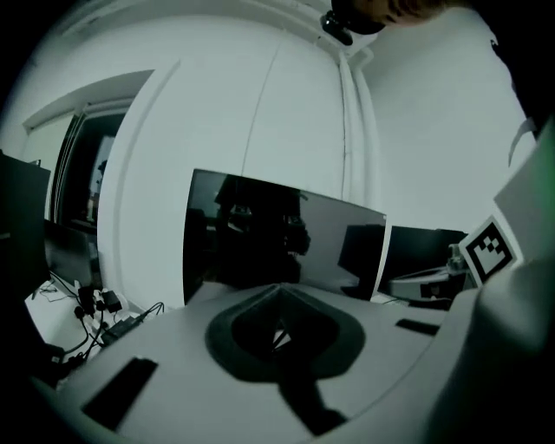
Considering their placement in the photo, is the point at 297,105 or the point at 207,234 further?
the point at 297,105

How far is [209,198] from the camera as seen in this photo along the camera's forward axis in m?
0.232

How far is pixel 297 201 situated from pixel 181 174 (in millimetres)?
411

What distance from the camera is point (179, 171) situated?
14.85 inches

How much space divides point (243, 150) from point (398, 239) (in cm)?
77.1

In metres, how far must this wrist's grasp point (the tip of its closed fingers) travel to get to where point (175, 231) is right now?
0.456

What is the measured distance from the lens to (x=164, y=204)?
1.196ft

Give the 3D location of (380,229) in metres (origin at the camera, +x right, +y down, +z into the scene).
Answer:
(0.364, 0.025, 0.400)

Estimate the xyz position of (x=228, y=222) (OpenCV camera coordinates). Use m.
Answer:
(-0.098, 0.000, 0.246)

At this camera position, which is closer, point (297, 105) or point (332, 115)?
point (297, 105)

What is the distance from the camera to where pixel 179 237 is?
38.8cm

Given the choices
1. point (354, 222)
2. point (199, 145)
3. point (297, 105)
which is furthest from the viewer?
point (297, 105)

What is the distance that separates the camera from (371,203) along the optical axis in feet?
2.156

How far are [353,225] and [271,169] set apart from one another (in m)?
0.362

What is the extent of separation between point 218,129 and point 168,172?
24.1cm

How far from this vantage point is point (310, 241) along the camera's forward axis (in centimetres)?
30.5

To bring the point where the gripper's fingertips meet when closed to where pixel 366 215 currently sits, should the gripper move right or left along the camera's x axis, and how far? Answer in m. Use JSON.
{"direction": "right", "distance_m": 0.271}

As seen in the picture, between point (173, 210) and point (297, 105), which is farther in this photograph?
point (297, 105)

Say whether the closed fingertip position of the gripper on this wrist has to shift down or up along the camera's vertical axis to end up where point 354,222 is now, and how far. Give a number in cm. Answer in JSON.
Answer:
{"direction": "up", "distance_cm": 5.3}

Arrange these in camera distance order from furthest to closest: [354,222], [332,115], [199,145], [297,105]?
[332,115] → [297,105] → [199,145] → [354,222]

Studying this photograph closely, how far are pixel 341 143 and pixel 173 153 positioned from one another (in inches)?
31.91

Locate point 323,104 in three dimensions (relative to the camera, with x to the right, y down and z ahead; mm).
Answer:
(262, -685, 581)

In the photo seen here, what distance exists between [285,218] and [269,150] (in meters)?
0.356

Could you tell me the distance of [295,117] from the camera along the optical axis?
20.59 inches

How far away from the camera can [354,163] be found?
557 mm

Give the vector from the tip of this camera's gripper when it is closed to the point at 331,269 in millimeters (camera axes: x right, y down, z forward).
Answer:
(137, 76, 222)

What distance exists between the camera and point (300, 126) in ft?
1.758
